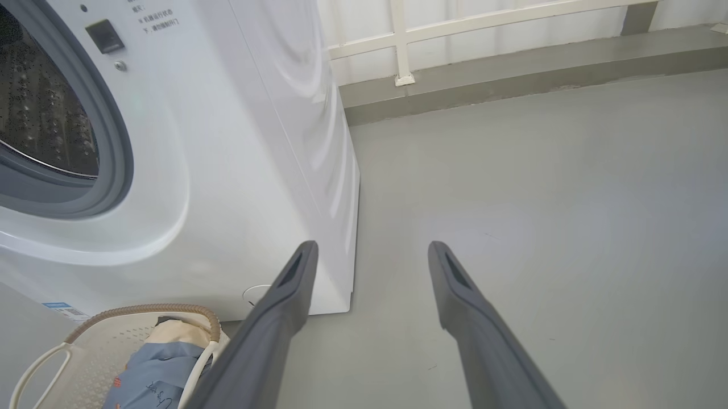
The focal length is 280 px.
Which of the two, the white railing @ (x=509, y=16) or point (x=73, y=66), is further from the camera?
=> the white railing @ (x=509, y=16)
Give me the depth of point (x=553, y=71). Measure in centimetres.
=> 84.0 centimetres
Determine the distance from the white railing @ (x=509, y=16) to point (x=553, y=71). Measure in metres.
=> 0.215 metres
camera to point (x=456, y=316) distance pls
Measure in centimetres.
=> 8.0 centimetres
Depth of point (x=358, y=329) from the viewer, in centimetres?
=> 45.9 centimetres
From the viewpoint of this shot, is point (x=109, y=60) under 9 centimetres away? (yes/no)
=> no
